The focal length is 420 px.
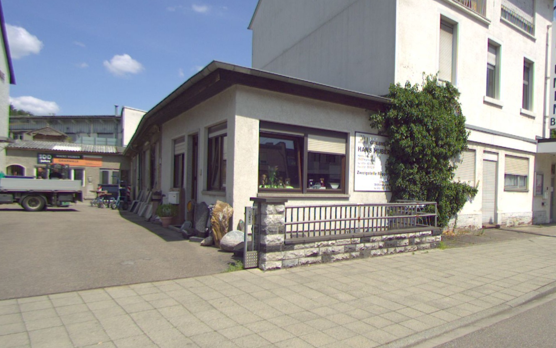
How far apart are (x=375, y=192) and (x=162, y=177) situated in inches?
295

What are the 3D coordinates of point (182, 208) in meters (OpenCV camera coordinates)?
(-2.64, 0.93, 11.91)

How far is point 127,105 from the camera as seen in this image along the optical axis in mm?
37783

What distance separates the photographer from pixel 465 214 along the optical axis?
13.5m

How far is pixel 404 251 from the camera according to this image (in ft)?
28.4

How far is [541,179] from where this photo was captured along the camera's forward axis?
55.7 ft

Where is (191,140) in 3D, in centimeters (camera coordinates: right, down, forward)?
(-237, -89, 1190)

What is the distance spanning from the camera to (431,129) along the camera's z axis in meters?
11.5

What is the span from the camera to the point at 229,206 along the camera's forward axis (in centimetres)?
856

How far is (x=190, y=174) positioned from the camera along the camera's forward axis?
1188 cm

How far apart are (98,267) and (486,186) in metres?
13.0

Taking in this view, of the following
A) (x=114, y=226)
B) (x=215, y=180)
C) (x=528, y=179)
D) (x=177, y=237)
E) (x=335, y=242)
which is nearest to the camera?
(x=335, y=242)

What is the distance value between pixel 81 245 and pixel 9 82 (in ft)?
96.2

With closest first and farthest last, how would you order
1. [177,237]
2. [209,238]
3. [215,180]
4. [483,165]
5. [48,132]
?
1. [209,238]
2. [177,237]
3. [215,180]
4. [483,165]
5. [48,132]

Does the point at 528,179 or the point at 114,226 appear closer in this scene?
the point at 114,226

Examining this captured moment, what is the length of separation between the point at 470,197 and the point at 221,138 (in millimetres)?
8981

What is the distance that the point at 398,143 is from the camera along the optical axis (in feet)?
35.8

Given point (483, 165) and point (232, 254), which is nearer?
point (232, 254)

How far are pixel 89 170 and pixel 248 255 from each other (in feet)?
95.8

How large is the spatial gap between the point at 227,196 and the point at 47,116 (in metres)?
39.5

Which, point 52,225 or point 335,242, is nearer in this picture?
point 335,242

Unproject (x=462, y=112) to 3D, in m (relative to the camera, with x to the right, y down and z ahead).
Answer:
(6.05, -1.96, 13.24)

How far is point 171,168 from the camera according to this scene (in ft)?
45.1
